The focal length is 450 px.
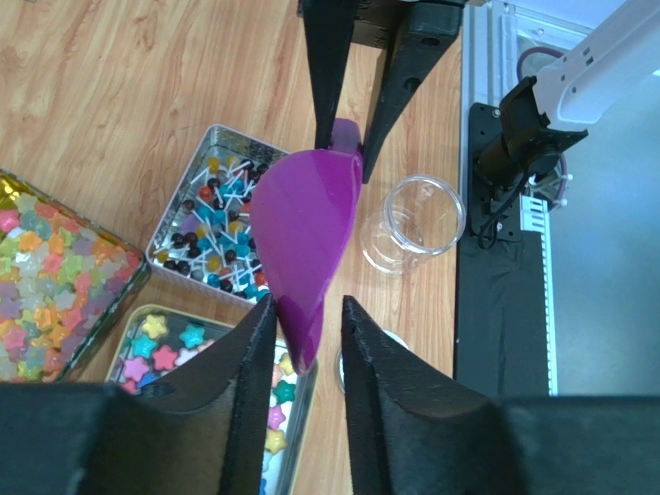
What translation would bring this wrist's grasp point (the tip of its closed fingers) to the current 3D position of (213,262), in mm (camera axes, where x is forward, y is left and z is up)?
(322, 117, 5)

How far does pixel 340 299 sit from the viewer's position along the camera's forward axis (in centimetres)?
50.5

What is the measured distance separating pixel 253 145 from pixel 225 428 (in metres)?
0.466

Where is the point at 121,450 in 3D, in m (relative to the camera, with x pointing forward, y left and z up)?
(0.035, 0.017, -0.017)

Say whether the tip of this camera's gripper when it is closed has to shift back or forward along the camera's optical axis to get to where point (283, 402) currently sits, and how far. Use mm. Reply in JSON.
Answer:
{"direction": "forward", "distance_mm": 294}

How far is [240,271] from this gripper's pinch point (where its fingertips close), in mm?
338

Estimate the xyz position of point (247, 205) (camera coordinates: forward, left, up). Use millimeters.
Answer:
(500, 94, 47)

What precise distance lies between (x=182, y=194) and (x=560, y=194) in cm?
49.3

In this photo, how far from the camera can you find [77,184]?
1.550ft

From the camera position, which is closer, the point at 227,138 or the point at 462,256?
the point at 227,138

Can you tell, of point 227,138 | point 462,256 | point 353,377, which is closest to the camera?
point 353,377

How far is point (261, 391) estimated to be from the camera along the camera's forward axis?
10.4 centimetres

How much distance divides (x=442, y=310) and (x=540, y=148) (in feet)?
0.679

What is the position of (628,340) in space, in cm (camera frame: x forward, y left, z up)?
(57.8, -37.8, -11.9)

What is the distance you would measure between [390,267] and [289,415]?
204mm

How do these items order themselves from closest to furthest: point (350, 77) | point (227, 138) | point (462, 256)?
1. point (227, 138)
2. point (462, 256)
3. point (350, 77)

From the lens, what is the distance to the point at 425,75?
0.732 feet

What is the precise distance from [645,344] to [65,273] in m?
0.690

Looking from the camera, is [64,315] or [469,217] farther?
[469,217]

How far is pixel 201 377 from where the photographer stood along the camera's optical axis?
0.268ft

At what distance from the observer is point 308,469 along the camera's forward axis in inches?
17.42

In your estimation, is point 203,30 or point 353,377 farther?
point 203,30

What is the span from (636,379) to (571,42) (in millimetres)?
522

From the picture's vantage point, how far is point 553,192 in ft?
2.025

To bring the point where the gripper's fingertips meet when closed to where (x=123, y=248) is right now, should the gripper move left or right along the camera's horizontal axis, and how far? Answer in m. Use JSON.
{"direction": "left", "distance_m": 0.201}

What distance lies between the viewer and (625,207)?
25.49 inches

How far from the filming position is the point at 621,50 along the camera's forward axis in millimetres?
384
